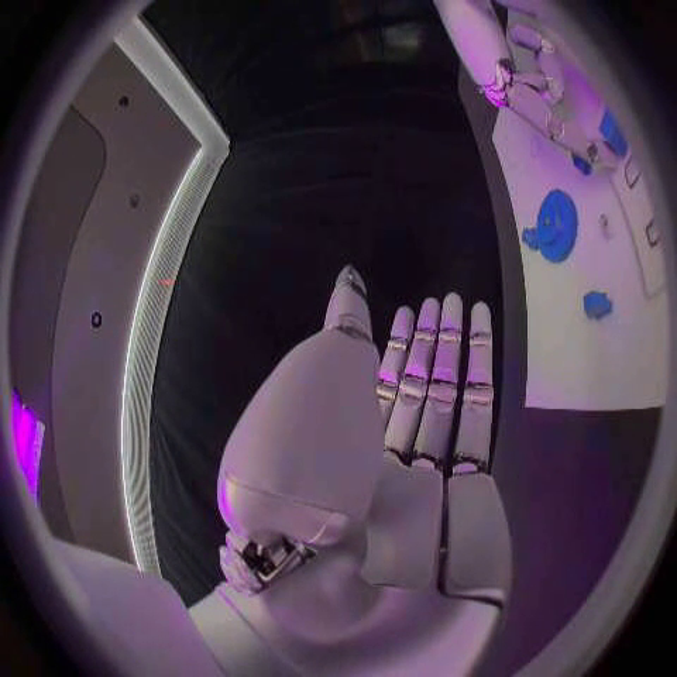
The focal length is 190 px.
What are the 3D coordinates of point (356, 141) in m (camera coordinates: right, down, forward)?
(0.085, -0.802, 0.782)

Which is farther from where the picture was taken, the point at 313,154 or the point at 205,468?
the point at 313,154

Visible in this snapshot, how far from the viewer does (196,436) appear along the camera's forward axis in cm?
67.2

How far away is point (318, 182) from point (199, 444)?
3.563ft

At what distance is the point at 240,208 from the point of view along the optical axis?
85.4cm

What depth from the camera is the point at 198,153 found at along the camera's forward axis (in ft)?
2.81

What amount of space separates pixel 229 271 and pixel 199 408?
51.4 cm

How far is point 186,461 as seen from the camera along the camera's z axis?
65.6 centimetres

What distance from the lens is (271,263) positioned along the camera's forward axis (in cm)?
73.5

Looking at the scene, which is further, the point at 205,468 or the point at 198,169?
the point at 198,169

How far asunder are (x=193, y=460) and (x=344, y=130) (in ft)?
5.04

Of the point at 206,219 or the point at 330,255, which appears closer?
the point at 330,255

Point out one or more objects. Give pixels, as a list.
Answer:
- board (593,325)

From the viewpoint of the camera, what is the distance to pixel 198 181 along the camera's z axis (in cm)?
88.7

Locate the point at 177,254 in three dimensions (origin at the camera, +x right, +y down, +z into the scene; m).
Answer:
(-0.986, -0.404, 0.871)

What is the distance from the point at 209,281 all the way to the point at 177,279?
0.35m

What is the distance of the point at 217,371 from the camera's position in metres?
0.70

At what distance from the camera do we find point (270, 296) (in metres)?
0.70
